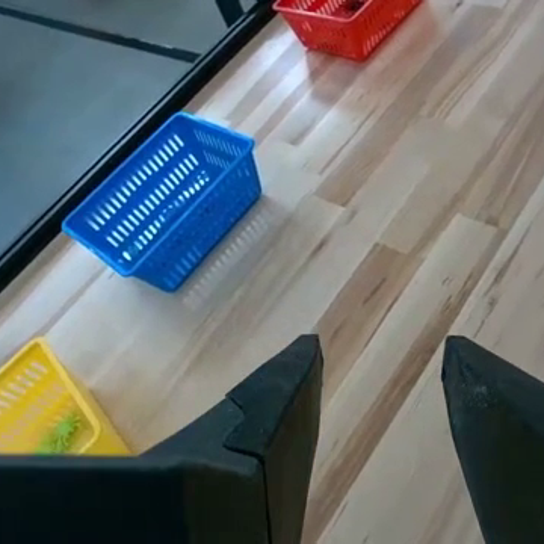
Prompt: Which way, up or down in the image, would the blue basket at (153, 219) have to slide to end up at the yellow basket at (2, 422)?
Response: down

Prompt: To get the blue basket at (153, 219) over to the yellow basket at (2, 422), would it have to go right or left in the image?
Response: left

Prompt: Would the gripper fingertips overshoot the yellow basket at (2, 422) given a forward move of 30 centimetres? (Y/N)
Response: Y.

